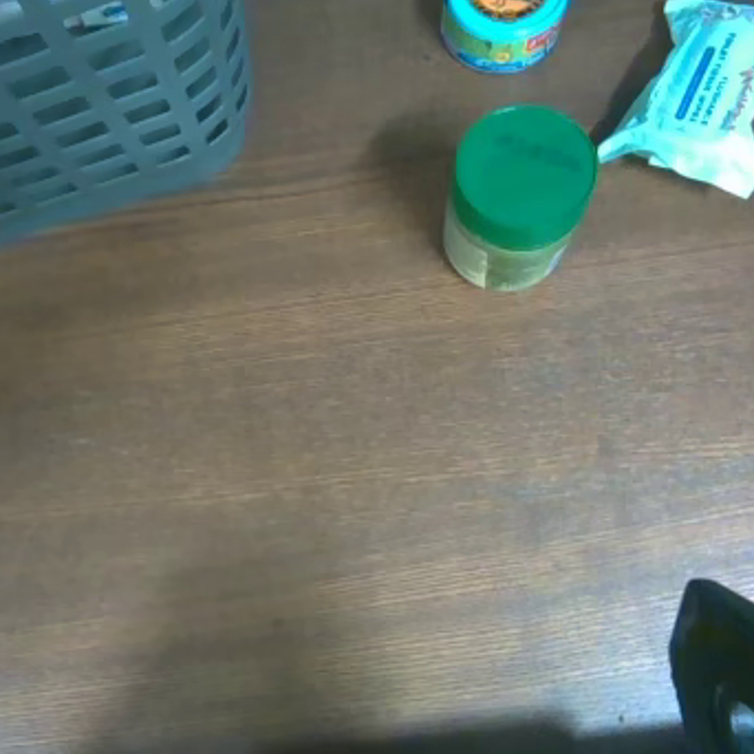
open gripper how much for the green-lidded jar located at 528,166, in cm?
6.1 cm or so.
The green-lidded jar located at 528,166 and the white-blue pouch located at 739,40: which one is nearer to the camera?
The green-lidded jar is nearer.
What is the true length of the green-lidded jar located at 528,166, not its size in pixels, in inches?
I make the green-lidded jar located at 528,166 about 3.8 in.
